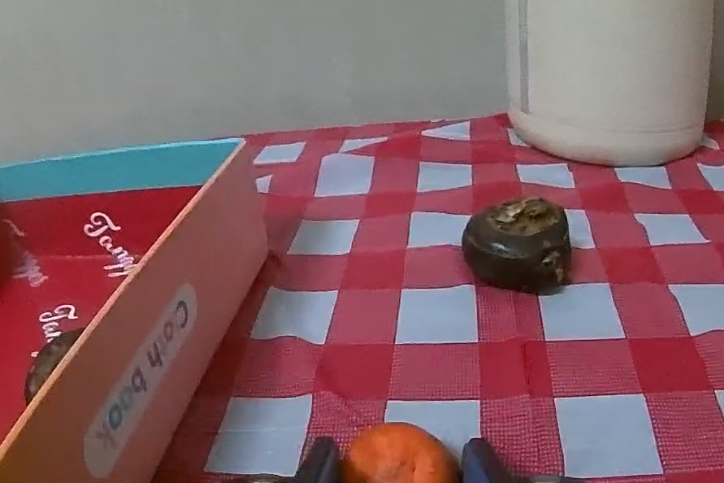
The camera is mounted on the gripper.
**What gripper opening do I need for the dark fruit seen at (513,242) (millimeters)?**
~43 mm

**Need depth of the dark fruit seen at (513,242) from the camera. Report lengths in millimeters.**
~230 mm

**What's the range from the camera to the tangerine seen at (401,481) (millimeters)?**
~139 mm

